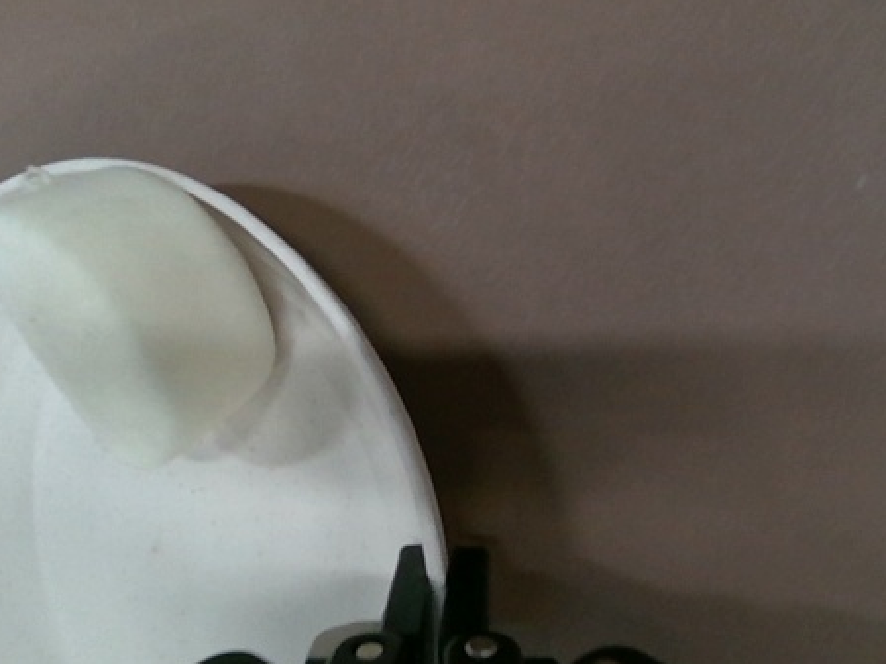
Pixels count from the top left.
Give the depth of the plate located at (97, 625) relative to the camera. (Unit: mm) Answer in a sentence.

Measured from the camera, the plate located at (97, 625) is 196 millimeters away.

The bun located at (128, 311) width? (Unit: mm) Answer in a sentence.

The physical width of the bun located at (128, 311) comes out to 42 millimeters.

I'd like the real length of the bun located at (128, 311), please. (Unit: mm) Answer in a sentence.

Tip to tip, the bun located at (128, 311) measures about 65 millimeters.

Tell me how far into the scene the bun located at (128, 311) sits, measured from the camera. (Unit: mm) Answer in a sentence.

The distance from the camera to the bun located at (128, 311) is 138 millimeters.

